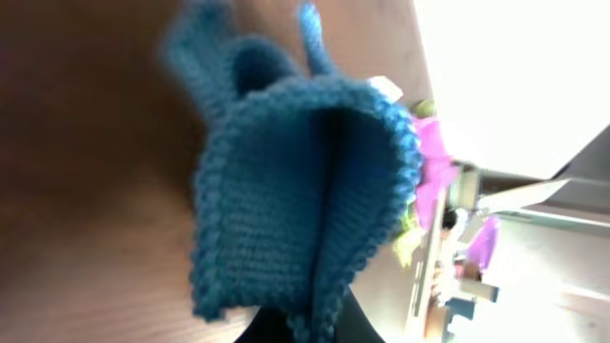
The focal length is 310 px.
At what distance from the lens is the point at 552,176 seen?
47.63 inches

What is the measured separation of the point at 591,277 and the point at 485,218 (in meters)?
2.213

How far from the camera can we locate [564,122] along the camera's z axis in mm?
759

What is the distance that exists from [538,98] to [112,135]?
0.827m

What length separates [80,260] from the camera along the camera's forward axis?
0.324 feet

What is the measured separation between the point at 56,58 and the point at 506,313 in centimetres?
365.8

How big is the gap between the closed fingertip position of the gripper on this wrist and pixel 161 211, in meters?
0.066

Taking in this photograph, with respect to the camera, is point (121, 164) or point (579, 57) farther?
point (579, 57)

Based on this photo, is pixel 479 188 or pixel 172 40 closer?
pixel 172 40

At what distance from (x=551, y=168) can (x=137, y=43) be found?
1.369 metres

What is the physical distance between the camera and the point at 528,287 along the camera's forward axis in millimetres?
2796

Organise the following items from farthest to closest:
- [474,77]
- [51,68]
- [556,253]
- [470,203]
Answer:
[556,253] > [470,203] > [474,77] > [51,68]

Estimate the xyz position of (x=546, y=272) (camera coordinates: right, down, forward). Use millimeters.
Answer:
(2116, 886, 2709)

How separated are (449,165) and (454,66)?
0.768ft

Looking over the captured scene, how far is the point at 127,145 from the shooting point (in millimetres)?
106

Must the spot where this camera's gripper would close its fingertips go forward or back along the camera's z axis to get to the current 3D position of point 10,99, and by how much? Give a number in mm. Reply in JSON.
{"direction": "back", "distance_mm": 17}

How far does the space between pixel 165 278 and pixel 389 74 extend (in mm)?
326

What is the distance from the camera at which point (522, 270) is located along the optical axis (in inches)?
110.38

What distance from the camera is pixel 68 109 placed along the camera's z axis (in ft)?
0.294

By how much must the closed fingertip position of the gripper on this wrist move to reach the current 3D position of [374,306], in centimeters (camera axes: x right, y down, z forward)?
(10.3, 17.3, 37.8)

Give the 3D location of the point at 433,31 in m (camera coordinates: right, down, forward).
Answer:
(0.213, -0.238, 0.521)

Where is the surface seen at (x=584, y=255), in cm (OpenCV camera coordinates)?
(230.5, 69.7, 254.7)

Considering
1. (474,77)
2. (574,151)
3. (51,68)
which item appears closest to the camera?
(51,68)

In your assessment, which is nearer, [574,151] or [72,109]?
[72,109]

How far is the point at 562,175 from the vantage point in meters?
1.207

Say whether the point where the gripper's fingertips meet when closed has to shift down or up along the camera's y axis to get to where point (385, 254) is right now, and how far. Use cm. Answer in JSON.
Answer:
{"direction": "down", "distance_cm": 9.6}

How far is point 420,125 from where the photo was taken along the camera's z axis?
43.1cm
